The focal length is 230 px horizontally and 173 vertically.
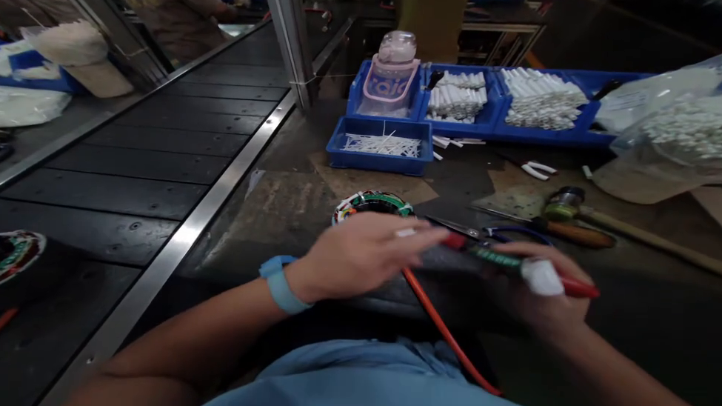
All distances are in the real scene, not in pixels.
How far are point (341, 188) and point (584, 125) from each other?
0.510 metres

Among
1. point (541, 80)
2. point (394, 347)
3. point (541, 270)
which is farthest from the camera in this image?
point (541, 80)

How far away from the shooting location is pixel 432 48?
1.097 m

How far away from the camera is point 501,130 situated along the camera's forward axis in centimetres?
48.7

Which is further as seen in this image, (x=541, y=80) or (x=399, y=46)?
(x=541, y=80)

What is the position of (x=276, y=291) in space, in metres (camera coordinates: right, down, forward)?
(-0.078, 0.106, 0.218)

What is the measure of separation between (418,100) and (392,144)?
0.429 ft

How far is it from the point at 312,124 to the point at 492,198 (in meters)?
0.460

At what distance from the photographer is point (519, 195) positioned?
1.464 feet

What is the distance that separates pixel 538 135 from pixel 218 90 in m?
0.887

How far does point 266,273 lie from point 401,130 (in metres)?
0.436

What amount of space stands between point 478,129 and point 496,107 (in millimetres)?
63

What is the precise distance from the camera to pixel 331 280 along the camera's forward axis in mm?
211

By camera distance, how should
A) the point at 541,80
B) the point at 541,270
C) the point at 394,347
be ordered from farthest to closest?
the point at 541,80, the point at 394,347, the point at 541,270

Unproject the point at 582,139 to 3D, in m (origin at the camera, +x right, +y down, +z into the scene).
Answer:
(0.448, -0.174, 0.490)

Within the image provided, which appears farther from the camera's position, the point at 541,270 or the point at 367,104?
the point at 367,104

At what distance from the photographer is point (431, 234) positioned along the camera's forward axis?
215 millimetres

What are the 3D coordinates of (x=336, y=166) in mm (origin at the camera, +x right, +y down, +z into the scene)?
(-51, -100, 467)

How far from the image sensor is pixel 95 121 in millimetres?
567

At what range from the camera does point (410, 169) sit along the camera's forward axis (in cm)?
43.9

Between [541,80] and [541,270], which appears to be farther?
[541,80]

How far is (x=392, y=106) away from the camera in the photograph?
0.522 metres

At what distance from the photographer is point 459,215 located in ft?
1.366
